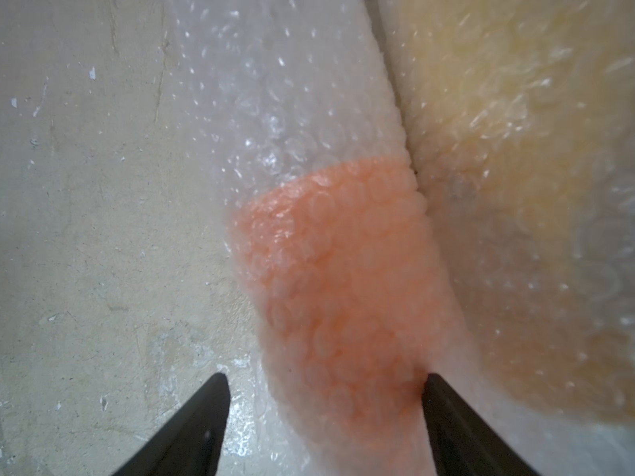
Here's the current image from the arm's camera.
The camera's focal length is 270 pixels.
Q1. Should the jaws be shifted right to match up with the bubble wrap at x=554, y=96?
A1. yes

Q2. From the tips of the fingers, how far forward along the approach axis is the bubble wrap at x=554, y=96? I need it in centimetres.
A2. 1.7 cm forward.

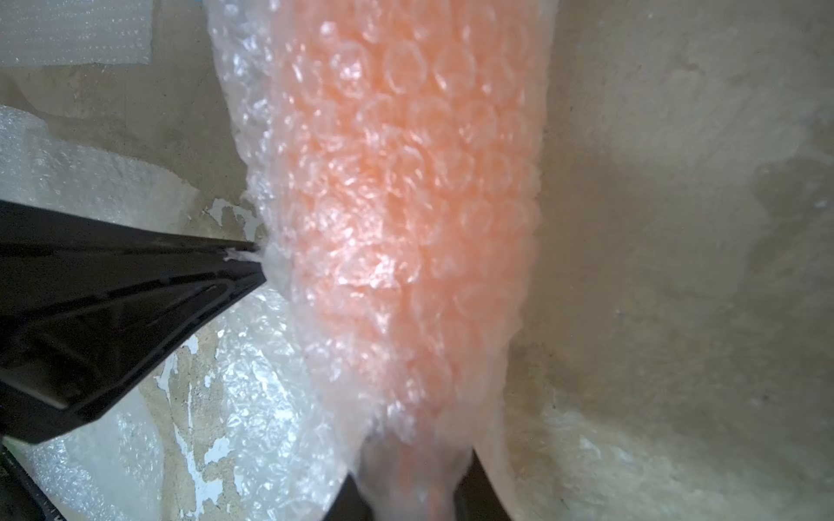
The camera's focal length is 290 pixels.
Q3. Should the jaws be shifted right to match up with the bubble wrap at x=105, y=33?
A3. no

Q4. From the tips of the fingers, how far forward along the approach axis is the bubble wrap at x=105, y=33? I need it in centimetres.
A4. 23.1 cm forward.

